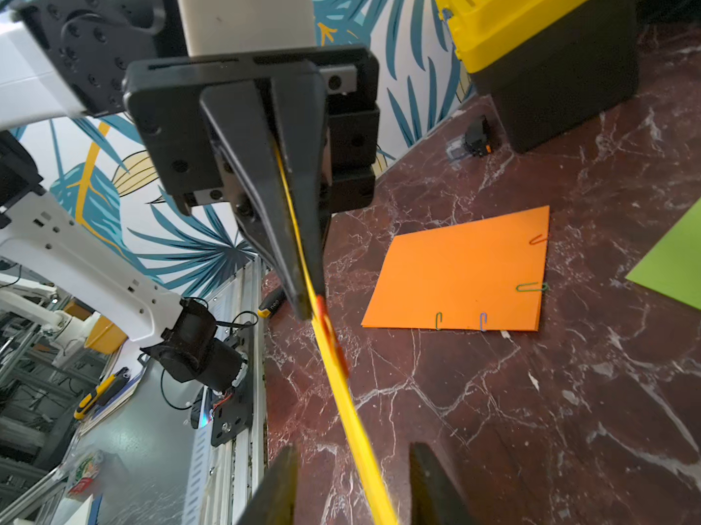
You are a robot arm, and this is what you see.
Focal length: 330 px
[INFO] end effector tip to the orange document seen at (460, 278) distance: 31.9cm
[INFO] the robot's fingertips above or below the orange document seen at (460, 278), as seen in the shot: below
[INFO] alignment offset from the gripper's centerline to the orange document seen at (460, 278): right by 12.4cm, down by 9.0cm
